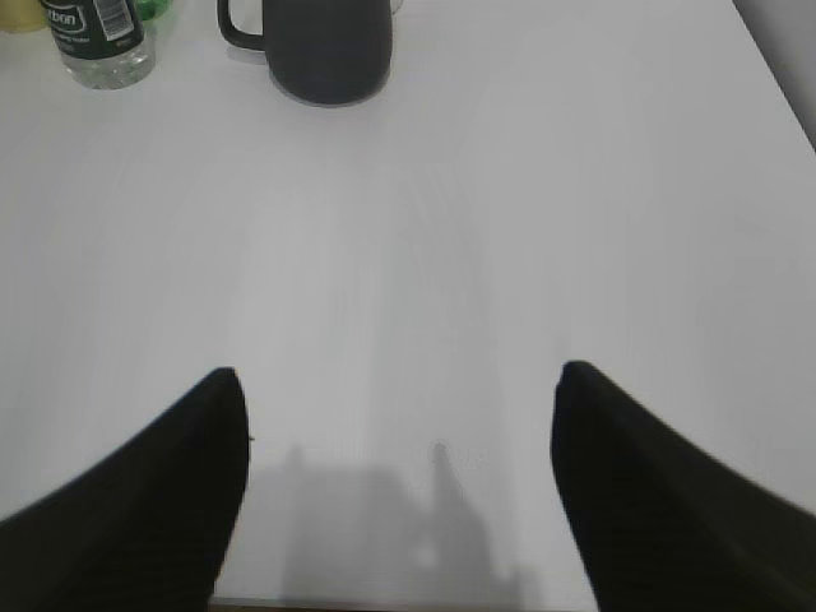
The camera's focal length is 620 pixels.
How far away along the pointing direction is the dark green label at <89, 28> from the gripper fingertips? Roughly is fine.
Approx. 31cm.
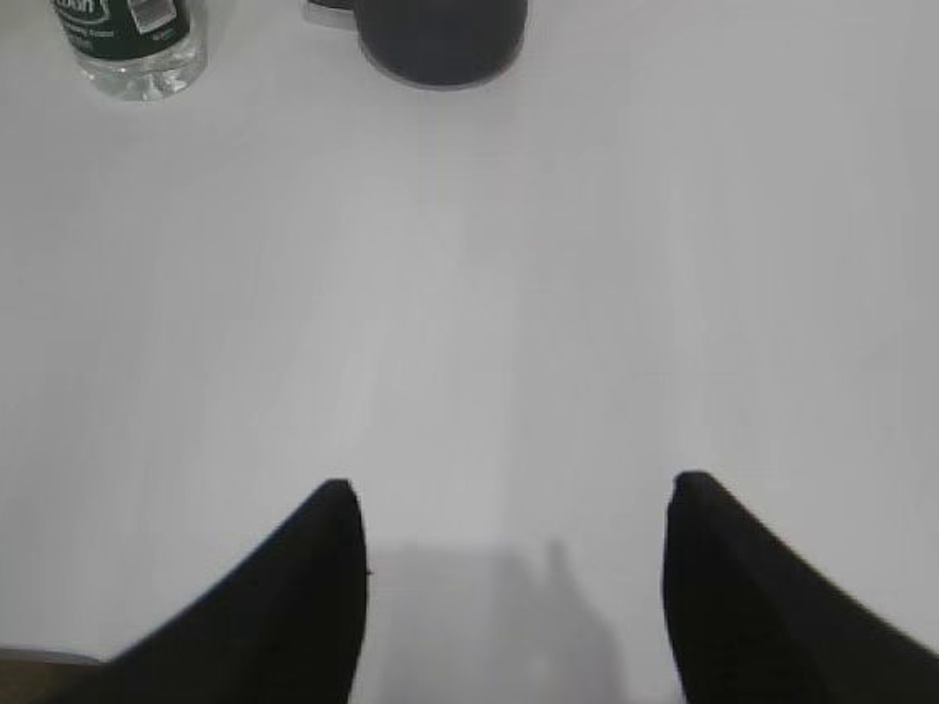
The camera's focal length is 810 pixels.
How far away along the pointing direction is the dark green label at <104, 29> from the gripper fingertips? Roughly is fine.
Approx. 29cm.
